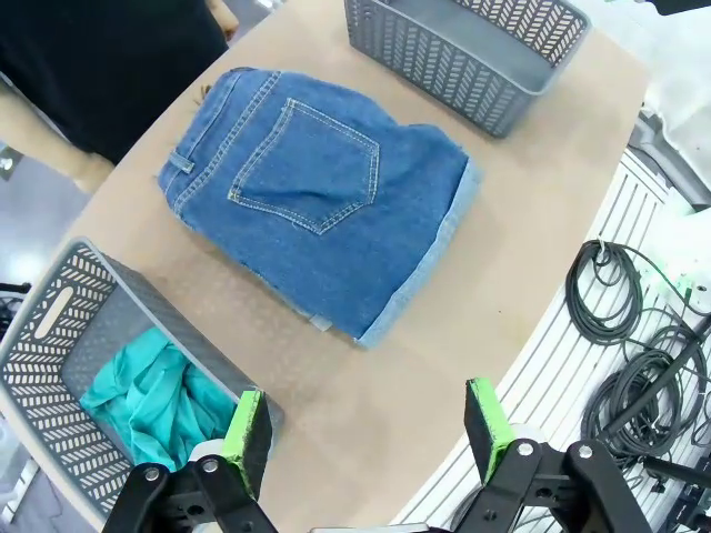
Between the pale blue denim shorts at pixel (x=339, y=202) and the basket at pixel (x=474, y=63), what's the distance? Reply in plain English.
Approximately 230 millimetres.
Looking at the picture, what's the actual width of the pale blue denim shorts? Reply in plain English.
Something like 215 millimetres.
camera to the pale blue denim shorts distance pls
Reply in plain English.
402 millimetres.
